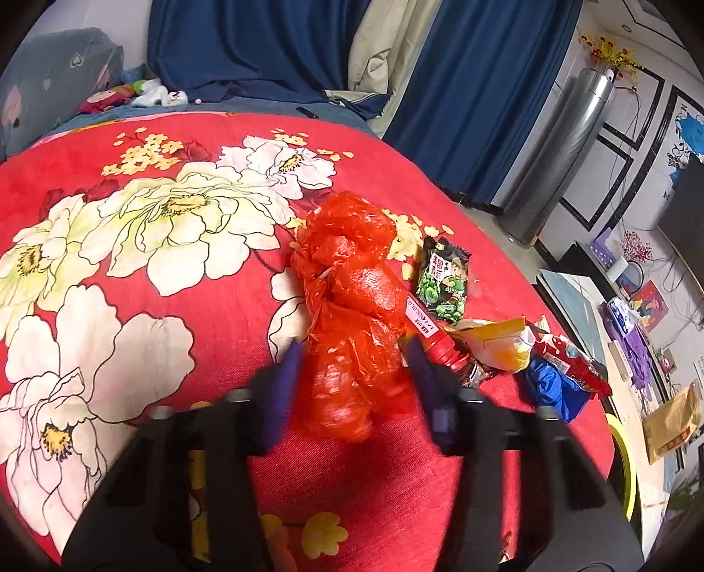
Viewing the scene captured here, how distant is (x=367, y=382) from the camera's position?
10.2 cm

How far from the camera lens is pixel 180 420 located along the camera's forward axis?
6.1 centimetres

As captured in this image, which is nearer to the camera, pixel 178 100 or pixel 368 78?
pixel 178 100

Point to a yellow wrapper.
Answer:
[496,343]

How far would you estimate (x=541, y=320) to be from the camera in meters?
0.19

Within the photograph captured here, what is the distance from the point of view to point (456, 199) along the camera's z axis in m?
2.08

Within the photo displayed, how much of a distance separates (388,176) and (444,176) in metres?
1.74

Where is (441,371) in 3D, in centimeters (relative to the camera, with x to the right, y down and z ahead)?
(3.3, 3.3, 9.1)

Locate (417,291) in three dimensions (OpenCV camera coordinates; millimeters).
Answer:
(50, 9, 203)

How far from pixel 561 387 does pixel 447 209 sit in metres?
0.27

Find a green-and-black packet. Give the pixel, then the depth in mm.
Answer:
[444,281], 212 mm

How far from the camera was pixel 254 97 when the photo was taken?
3.241ft

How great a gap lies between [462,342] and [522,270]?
193.4 centimetres

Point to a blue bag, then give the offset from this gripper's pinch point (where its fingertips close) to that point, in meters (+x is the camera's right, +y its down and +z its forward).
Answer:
(551, 387), offset (0.153, 0.047, 0.023)

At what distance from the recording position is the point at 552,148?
154.3 centimetres

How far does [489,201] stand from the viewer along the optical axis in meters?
2.05

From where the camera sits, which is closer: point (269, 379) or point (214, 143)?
point (269, 379)

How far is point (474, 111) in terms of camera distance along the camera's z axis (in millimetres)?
1463

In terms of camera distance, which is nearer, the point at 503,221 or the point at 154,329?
the point at 154,329

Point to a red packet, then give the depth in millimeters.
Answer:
(572, 364), 152 millimeters

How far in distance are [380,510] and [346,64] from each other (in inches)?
64.11

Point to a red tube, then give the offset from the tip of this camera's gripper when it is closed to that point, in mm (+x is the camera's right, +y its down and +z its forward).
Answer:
[433,339], offset (48, 0, 20)
